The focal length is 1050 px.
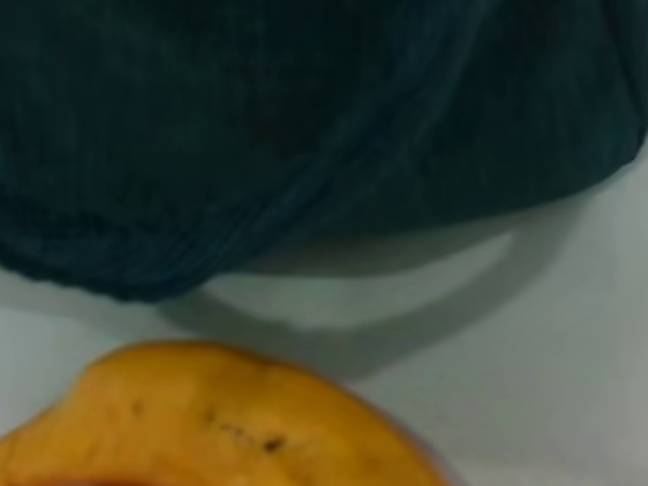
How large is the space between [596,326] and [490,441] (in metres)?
0.038

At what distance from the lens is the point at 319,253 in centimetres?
25.9

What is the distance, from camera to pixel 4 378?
10.03 inches

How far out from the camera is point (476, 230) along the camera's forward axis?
0.851ft

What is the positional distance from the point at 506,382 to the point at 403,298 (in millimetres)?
31

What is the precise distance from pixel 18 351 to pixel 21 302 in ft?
0.042

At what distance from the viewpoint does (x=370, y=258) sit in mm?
258

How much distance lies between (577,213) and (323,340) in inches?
2.76

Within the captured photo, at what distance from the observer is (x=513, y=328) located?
0.248m

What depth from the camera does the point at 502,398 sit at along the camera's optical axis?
240mm

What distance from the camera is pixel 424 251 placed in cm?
25.8

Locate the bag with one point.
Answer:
(190, 16)

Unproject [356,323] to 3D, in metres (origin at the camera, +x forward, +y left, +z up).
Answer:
(0.250, -0.008, -0.019)

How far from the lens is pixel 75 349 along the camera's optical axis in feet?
0.841

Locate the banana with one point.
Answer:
(277, 462)

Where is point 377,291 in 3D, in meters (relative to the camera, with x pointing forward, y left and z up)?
(0.254, -0.013, -0.012)
